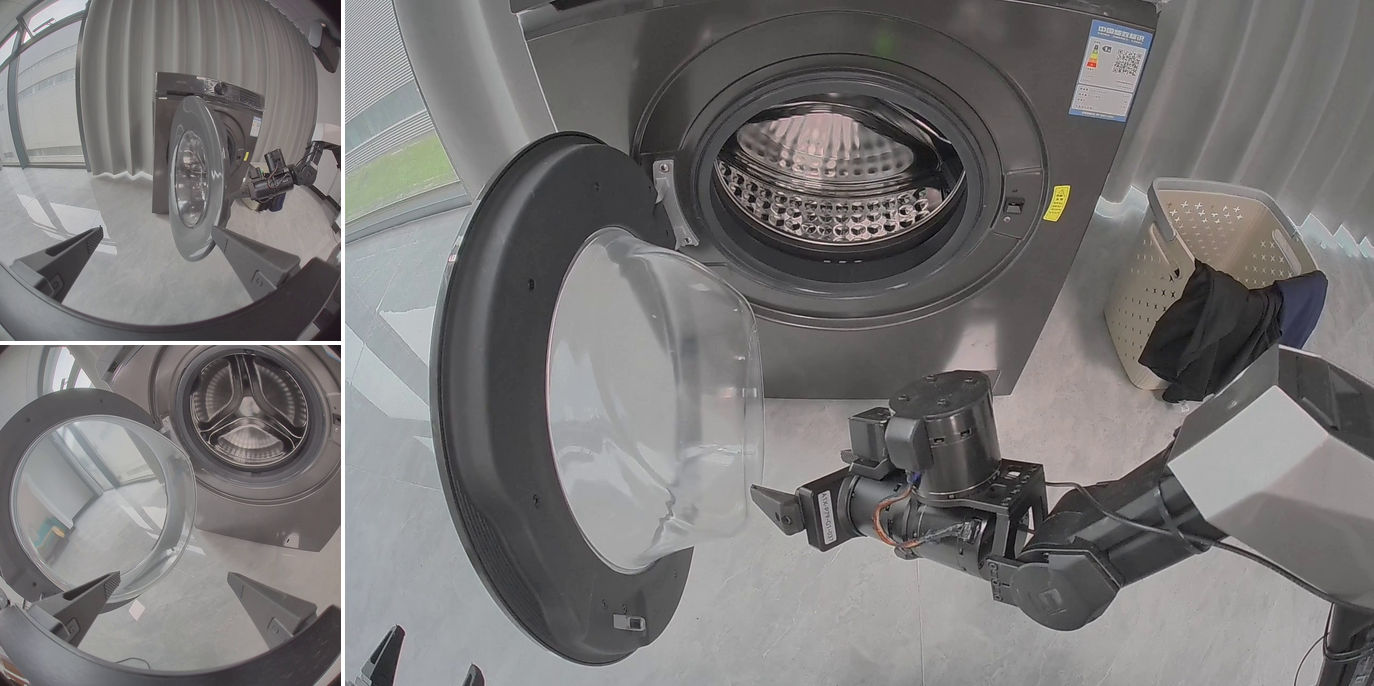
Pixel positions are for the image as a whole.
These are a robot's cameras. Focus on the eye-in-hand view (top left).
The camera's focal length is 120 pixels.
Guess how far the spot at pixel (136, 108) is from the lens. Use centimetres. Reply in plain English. The spot at pixel (136, 108) appears at a camera distance of 91.6cm.
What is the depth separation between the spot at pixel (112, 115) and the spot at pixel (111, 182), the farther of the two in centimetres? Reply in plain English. The front-to-back separation from the spot at pixel (112, 115) back to the spot at pixel (111, 182) is 17.1cm.
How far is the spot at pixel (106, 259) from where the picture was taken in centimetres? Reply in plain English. In this image, the depth of the spot at pixel (106, 259) is roughly 45.3cm.
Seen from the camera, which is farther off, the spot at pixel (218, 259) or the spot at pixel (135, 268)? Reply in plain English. Given the spot at pixel (218, 259) and the spot at pixel (135, 268), the farther one from the lens is the spot at pixel (218, 259).
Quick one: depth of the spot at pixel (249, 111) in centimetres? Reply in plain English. From where the picture was taken, the spot at pixel (249, 111) is about 50.7cm away.
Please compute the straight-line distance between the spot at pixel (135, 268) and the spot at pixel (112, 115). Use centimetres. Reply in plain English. The spot at pixel (135, 268) and the spot at pixel (112, 115) are 113.8cm apart.
